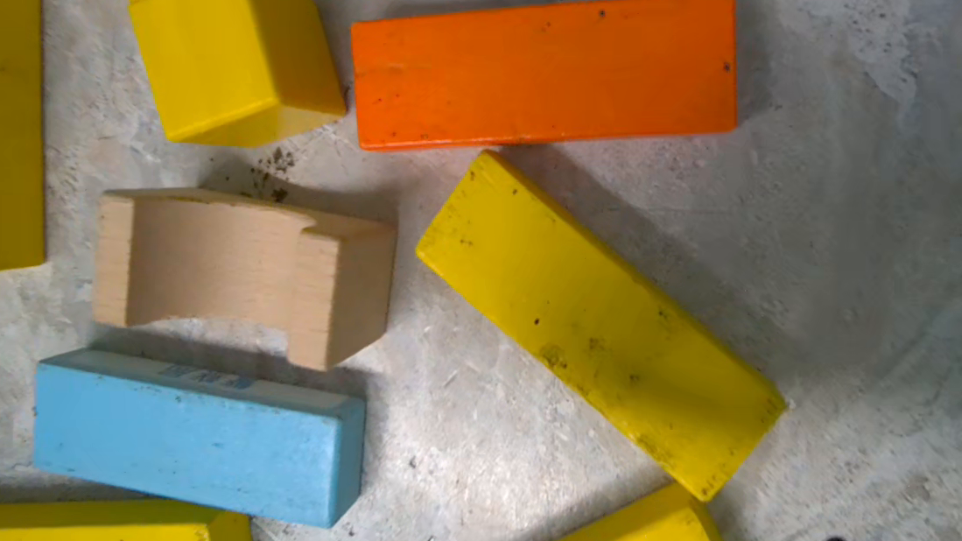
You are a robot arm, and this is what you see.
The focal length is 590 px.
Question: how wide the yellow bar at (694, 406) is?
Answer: 0.030m

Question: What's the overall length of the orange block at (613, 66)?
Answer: 0.089m

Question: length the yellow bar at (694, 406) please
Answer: 0.090m

